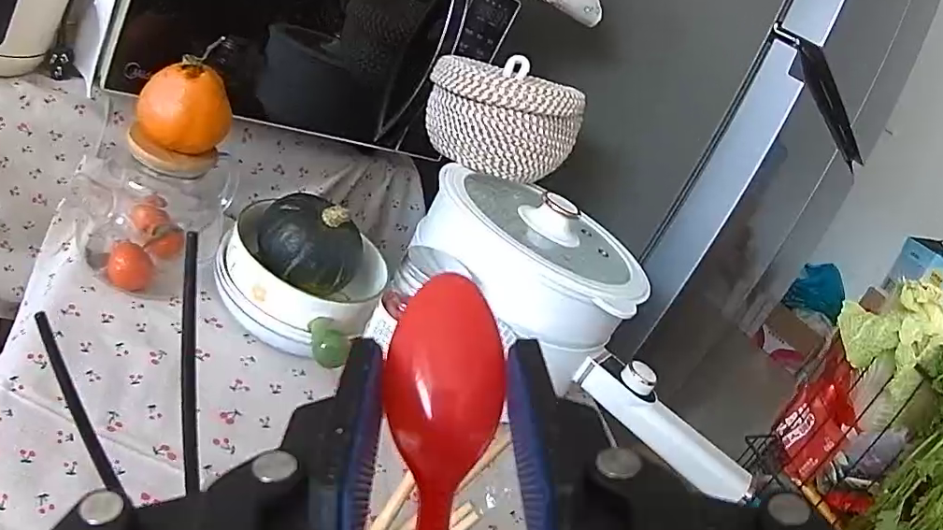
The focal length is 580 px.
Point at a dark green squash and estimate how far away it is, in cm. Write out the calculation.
Pixel: (309, 242)
Opposite edges: (258, 217), (359, 267)
Span in pixels = √((359 - 258)² + (267 - 217)²) = 113 px
Real span ≈ 10.0 cm
Depth = focal length × real span / span in pixels = 580 × 10.0 / 113 = 51.3 cm
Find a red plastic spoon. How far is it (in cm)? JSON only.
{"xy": [445, 365], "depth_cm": 11.6}
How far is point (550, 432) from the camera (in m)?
0.087
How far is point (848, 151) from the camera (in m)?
0.947
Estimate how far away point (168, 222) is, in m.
0.498
